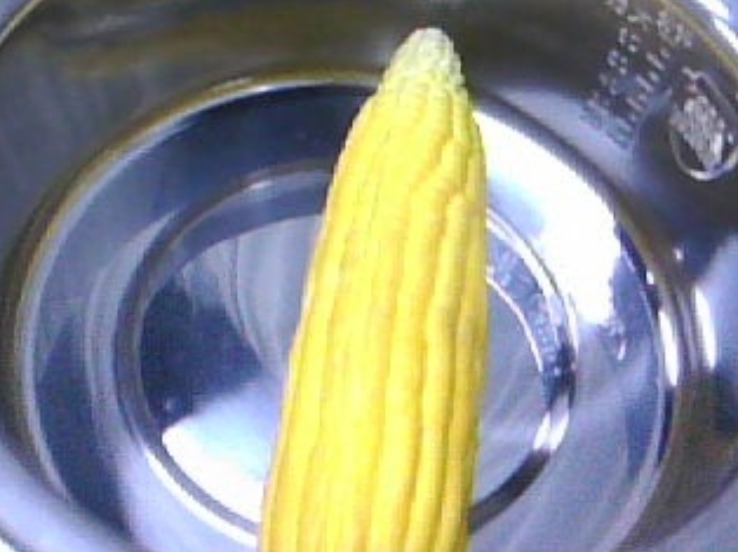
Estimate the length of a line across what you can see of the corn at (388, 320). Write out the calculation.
True size ≈ 4.6 cm
Edges: (303, 312), (486, 330)
Size in pixels = √((486 - 303)² + (330 - 312)²) = 184 px
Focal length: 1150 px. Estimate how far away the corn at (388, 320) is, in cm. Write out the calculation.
Distance from the camera = focal length · true size / size in pixels = 1150 · 4.6 / 184 = 28.8 cm
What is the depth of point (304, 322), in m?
0.294
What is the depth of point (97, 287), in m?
0.337
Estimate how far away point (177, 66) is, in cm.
33.4
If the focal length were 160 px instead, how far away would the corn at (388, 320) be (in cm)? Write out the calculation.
Distance from the camera = focal length · true size / size in pixels = 160 · 4.6 / 184 = 4.0 cm
